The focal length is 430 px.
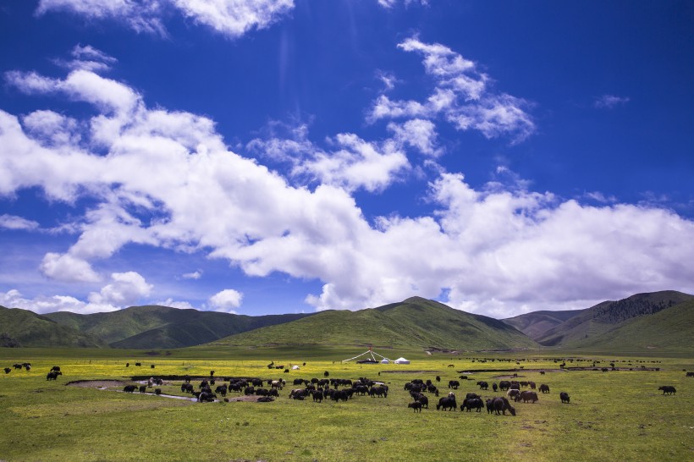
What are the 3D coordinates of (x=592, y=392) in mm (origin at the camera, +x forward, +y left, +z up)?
(48781, -27958, -18334)

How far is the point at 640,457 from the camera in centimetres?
2103

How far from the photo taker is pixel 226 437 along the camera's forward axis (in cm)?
2591

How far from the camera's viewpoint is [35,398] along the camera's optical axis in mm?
40562

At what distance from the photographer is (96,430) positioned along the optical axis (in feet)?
90.3

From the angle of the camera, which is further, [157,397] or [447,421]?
[157,397]

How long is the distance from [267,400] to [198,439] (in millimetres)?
18254

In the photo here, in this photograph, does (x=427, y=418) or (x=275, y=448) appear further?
(x=427, y=418)

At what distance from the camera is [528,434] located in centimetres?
2617

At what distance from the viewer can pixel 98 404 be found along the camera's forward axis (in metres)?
38.8

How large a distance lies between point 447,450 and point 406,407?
55.6 ft

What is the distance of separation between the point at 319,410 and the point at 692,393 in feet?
138

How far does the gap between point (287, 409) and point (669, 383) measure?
54619mm

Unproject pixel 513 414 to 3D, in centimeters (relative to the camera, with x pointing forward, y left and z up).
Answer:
(3388, -1313, -1447)

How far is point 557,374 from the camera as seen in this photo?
78.8 meters

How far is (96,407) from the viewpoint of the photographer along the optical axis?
36.8 meters

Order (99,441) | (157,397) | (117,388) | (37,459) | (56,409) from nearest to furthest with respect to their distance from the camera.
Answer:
1. (37,459)
2. (99,441)
3. (56,409)
4. (157,397)
5. (117,388)

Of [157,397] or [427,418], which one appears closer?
[427,418]

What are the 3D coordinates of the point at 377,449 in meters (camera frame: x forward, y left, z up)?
(22.81, -1.60, -11.63)

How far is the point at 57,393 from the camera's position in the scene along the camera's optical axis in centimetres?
4481

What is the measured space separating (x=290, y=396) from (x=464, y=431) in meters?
23.4

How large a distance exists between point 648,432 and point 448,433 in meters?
12.2

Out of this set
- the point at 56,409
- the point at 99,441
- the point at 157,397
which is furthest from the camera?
the point at 157,397
